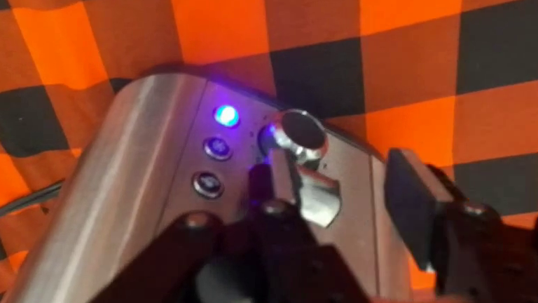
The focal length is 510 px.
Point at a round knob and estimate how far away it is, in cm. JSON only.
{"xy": [293, 132], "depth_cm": 20.1}
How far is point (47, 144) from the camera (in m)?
0.288
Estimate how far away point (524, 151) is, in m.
0.254
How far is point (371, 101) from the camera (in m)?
0.244
